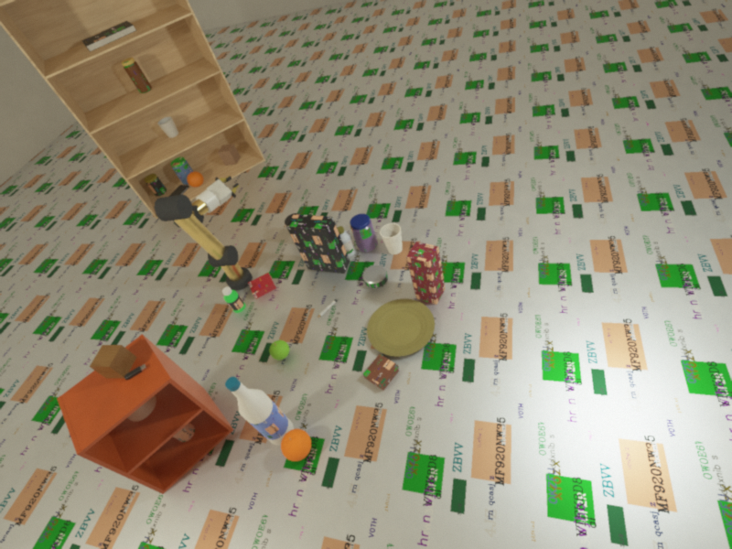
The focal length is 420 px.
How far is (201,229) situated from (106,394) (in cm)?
57.9

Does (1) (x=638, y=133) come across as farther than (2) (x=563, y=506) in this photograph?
Yes

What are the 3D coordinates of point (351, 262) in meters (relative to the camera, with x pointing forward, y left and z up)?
(1.568, 0.053, 0.046)

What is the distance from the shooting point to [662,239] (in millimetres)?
1310

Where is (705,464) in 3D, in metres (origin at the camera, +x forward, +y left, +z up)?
(0.909, -0.733, -0.409)

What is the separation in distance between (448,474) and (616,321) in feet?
2.053

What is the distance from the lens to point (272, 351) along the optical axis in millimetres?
1320

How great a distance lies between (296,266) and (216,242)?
31.2 cm

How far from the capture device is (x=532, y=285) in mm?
1311

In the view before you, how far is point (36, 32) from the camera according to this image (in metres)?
1.698

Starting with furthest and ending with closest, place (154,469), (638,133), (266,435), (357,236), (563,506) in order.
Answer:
(638,133) > (357,236) > (154,469) > (266,435) > (563,506)

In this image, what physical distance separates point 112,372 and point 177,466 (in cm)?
35.9

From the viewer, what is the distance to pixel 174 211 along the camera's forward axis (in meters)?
1.261

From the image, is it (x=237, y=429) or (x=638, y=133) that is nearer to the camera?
(x=237, y=429)

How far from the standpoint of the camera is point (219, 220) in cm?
195.0

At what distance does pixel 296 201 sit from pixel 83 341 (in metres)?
1.012

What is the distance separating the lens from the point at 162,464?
120.2 cm

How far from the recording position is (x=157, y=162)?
195.0cm

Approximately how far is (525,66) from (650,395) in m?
1.833

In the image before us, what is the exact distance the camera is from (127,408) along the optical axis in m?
0.969

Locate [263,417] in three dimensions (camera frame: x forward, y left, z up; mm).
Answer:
(1049, 256, -357)

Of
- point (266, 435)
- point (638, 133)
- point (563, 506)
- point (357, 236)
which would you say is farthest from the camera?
point (638, 133)
